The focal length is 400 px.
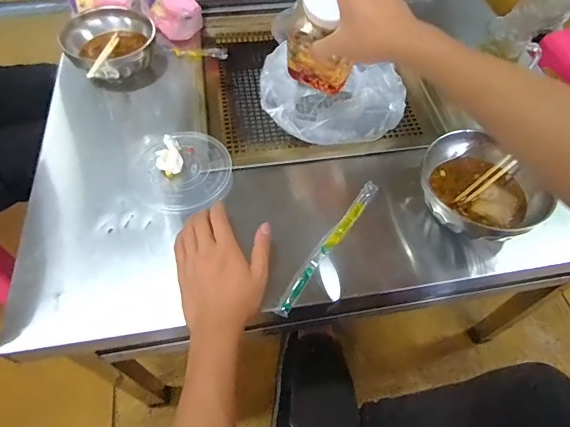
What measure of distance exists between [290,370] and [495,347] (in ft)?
1.741

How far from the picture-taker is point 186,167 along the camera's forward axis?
60.4 centimetres

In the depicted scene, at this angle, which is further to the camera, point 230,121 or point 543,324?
point 543,324

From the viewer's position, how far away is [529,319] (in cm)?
98.1

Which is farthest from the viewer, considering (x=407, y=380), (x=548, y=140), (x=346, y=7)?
(x=407, y=380)

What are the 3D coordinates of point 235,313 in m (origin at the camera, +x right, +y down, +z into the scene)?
(-0.054, 0.111, 0.446)

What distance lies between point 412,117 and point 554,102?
39.6cm

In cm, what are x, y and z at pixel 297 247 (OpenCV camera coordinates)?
(1.9, 4.8, 58.0)

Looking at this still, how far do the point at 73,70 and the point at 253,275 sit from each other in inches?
19.18

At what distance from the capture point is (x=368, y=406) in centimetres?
77.4

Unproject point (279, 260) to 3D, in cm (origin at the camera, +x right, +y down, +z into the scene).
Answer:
(-0.8, 6.5, 56.0)

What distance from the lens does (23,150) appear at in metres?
0.734

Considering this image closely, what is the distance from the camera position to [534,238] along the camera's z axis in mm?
811

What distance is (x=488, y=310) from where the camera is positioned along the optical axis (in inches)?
39.62

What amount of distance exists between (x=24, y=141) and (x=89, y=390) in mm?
607

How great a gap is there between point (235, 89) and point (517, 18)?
1309mm

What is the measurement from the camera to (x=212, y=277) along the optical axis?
0.463 meters

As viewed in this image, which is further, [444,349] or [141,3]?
[444,349]

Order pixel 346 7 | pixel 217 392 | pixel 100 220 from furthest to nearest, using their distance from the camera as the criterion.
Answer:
pixel 100 220 > pixel 346 7 > pixel 217 392

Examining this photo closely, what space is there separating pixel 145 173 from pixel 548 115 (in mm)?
510

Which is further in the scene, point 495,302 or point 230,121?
point 495,302

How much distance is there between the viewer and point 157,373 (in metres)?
0.845

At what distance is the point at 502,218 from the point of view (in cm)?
52.9
